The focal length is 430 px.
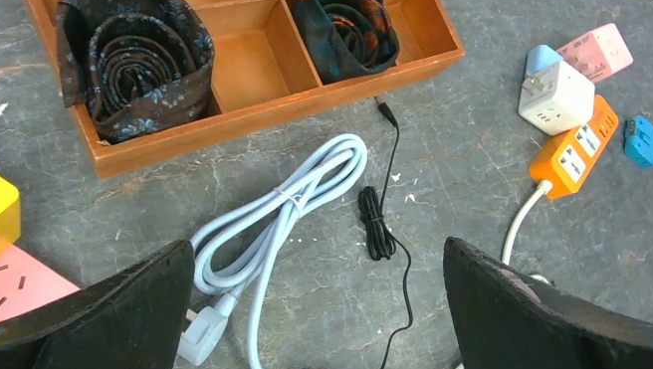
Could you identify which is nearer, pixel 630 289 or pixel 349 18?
pixel 349 18

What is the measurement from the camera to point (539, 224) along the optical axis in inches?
18.93

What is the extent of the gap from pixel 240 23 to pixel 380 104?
14.9 centimetres

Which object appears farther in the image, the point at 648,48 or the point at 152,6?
the point at 648,48

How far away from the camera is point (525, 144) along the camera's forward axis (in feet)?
1.657

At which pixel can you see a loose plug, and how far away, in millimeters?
[196, 336], 271 millimeters

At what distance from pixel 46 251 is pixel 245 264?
13.0cm

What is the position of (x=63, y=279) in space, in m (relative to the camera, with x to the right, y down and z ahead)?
(-0.156, 0.057, 0.251)

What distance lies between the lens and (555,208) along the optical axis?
1.644 ft

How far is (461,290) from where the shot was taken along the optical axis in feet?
0.420

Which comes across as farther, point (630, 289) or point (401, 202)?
point (630, 289)

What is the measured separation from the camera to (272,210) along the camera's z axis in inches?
12.63

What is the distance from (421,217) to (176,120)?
0.788 feet

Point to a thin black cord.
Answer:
[381, 224]

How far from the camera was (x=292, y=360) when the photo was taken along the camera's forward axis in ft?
1.066

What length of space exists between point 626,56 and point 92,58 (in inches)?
23.51

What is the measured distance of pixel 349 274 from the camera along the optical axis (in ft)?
1.195

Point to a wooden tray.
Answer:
(263, 44)

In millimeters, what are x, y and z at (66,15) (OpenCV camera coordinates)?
(-142, -92, 233)

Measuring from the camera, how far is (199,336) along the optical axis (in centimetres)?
27.1
